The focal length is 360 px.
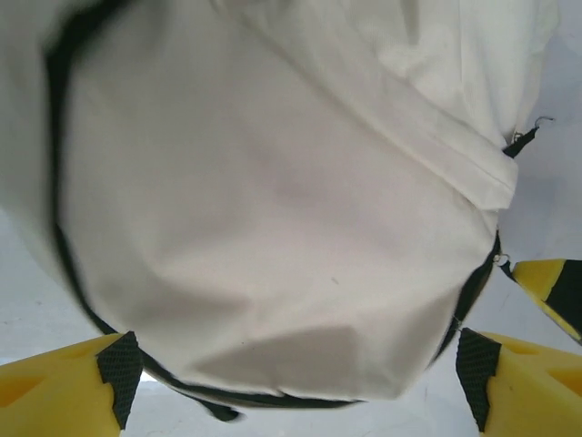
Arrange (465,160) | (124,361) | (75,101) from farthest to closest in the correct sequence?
(465,160), (75,101), (124,361)

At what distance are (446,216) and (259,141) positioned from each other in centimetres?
13.0

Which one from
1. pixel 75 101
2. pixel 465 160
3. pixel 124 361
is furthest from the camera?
pixel 465 160

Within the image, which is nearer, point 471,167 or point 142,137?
point 142,137

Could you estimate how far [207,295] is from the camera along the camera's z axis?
191 millimetres

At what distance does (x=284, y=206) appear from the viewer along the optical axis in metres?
0.20

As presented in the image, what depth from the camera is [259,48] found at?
0.613 ft

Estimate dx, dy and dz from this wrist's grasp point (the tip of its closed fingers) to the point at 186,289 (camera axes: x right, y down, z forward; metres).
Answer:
(-0.057, 0.003, 0.095)

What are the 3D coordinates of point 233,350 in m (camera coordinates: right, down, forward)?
(-0.033, 0.074, 0.201)

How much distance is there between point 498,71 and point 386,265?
0.481 feet

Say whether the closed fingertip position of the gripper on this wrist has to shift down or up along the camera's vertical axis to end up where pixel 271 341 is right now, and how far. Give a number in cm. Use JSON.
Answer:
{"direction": "down", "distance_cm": 3.8}

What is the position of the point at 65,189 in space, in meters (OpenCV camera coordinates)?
(-0.112, -0.014, 0.175)

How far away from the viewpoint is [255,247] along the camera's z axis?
195mm

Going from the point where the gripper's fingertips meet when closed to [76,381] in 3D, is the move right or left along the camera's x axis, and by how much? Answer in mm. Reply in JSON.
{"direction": "left", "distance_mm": 44}

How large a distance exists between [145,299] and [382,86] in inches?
6.84

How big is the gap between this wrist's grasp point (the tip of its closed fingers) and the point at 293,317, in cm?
11.9

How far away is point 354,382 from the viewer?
22.6cm

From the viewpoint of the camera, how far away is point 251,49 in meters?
0.19

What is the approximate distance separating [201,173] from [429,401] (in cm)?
34.2

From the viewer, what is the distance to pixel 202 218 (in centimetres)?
18.5

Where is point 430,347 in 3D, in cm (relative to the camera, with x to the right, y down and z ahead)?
(9.5, 8.8, 24.3)

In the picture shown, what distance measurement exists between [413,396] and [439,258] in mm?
195

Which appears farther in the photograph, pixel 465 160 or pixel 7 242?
pixel 465 160

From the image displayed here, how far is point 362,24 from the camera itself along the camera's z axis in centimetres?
19.6

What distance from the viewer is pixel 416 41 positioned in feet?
0.66

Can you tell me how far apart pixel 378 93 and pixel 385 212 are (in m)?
0.07
